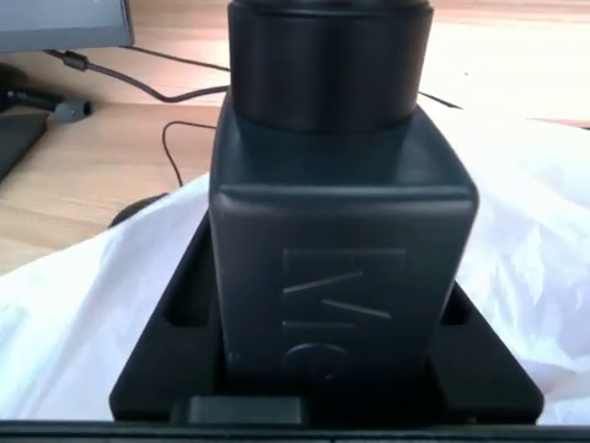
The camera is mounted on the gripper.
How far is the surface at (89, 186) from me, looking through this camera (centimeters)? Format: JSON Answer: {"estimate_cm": 32.0}
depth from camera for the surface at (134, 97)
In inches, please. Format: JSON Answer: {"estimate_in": 17.9}
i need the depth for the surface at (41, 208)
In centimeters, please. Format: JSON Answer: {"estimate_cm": 29.4}
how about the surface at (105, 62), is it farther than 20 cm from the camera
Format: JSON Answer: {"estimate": true}
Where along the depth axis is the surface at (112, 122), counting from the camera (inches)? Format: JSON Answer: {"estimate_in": 16.5}
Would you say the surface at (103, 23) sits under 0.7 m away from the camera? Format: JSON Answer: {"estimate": true}
